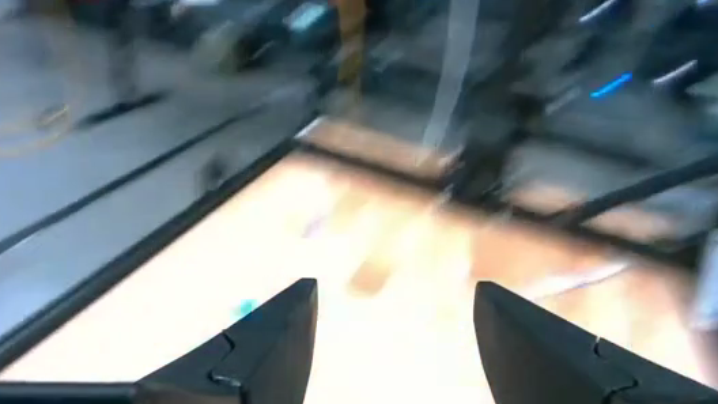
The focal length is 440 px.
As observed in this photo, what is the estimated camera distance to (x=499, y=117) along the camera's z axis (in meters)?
0.691

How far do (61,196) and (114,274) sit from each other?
6.469 feet

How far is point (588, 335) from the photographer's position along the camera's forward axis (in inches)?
2.96

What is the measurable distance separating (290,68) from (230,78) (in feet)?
1.733

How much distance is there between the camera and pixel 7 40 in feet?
12.698

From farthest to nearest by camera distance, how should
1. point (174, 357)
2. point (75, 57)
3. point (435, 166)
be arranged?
point (75, 57) → point (435, 166) → point (174, 357)

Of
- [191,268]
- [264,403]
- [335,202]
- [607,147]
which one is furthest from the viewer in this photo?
[607,147]

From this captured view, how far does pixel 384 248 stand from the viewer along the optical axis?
0.671 meters

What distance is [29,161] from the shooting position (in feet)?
7.645

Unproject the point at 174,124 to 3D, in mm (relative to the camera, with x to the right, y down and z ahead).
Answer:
(-1246, -522, 2979)

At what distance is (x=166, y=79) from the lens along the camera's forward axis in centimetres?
361.6

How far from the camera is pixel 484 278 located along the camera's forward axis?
645 millimetres

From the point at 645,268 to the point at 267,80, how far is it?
3.633 metres

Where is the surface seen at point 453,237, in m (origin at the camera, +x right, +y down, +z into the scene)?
(0.155, 0.059, 0.725)

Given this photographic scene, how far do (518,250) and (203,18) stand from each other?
2.103 metres

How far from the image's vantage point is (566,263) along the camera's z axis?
0.707 meters

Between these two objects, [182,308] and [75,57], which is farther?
[75,57]

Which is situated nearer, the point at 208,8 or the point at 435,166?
the point at 435,166

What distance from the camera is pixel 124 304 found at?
1.643 ft

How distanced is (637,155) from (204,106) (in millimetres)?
2946

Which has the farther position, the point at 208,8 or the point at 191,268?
the point at 208,8

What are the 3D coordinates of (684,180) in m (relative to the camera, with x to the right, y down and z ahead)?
(0.483, -0.032, 0.654)

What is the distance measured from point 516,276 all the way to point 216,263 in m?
0.434
